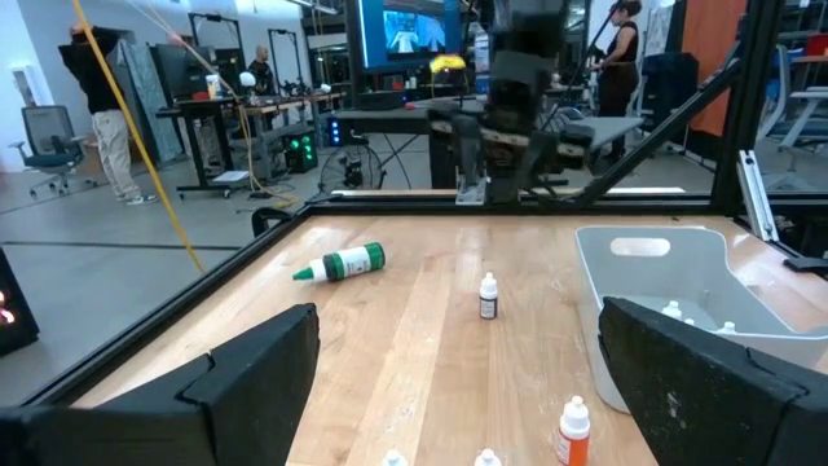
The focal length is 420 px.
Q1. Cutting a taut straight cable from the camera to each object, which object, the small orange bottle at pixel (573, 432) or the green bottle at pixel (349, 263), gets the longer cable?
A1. the green bottle

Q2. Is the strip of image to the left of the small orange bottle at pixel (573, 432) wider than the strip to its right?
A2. yes

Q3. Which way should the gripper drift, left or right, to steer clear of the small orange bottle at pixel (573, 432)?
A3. left

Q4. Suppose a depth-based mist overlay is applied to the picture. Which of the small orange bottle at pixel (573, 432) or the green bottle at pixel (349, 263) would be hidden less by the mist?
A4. the small orange bottle

